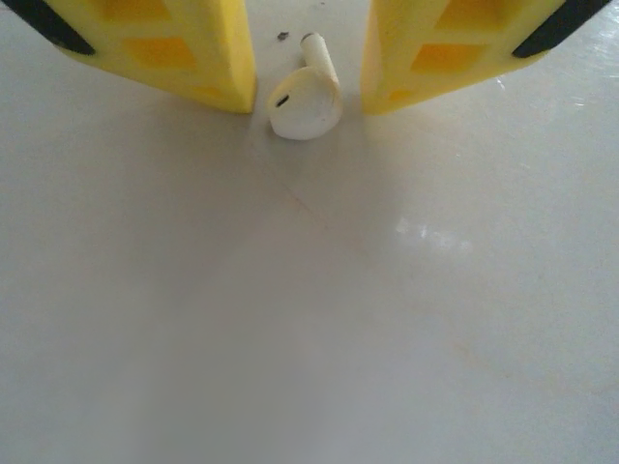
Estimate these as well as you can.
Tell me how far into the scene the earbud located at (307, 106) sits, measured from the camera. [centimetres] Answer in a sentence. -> From the lens, the earbud located at (307, 106) is about 8.2 cm away.
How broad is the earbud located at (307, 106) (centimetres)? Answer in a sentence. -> Edge to edge, the earbud located at (307, 106) spans 1.5 cm.
